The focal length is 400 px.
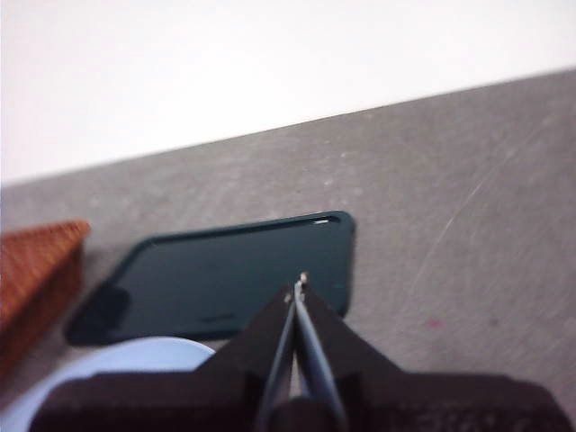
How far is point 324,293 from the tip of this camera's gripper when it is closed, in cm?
21.1

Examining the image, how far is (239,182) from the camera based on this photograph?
0.599 meters

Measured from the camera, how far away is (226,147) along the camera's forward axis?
76.4 centimetres

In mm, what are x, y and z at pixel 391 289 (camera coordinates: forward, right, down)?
(322, 77, 59)

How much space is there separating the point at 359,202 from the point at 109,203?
0.431 m

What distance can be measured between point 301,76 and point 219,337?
1.761ft

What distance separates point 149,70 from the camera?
0.759m

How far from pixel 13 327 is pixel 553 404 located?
40.4 centimetres

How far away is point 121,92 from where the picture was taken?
2.585ft

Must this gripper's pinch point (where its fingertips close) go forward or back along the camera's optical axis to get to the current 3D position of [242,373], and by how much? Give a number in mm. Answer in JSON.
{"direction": "back", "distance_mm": 65}

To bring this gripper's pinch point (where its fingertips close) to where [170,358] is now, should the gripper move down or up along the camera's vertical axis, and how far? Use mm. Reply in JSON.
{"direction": "down", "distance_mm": 70}

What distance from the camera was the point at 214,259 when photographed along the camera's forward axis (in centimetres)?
41.7

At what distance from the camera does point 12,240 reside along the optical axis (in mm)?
470

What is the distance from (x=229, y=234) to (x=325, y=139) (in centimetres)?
27.5

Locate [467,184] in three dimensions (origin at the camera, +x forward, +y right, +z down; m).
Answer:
(0.426, 0.180, -0.031)

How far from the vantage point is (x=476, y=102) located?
0.621 metres

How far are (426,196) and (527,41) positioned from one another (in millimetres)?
410

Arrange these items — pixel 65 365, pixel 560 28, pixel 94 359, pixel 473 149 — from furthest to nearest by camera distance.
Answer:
pixel 560 28
pixel 473 149
pixel 65 365
pixel 94 359

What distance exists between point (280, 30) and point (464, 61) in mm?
312

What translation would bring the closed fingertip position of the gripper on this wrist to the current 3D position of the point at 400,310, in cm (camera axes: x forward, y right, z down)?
(17.9, 7.7, 4.1)

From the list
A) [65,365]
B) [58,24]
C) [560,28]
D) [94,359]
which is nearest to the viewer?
[94,359]

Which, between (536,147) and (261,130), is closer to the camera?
(536,147)

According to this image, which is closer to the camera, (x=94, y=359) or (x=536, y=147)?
(x=94, y=359)

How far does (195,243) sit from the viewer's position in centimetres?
45.9

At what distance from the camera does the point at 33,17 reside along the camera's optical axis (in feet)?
2.404

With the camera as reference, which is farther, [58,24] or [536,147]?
[58,24]

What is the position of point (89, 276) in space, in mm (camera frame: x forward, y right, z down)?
(469, -236, 71)
